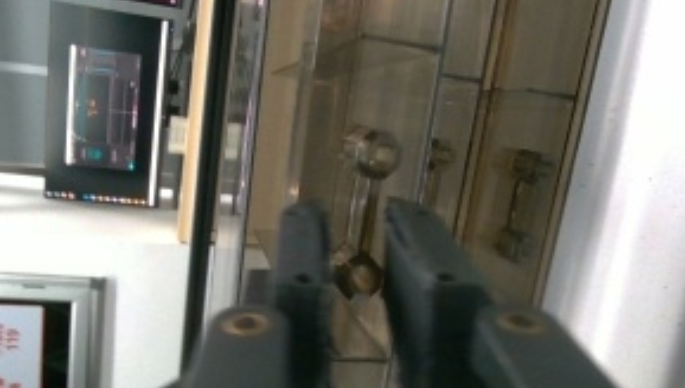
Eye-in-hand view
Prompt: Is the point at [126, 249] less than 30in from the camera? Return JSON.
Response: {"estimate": false}

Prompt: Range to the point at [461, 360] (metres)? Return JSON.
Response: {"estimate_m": 0.077}

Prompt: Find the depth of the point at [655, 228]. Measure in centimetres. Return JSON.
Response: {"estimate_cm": 14.4}

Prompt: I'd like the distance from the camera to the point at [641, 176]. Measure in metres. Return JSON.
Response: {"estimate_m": 0.150}

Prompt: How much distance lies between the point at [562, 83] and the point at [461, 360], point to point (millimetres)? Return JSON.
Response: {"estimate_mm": 120}

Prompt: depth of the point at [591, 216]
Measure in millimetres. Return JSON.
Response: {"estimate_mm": 166}

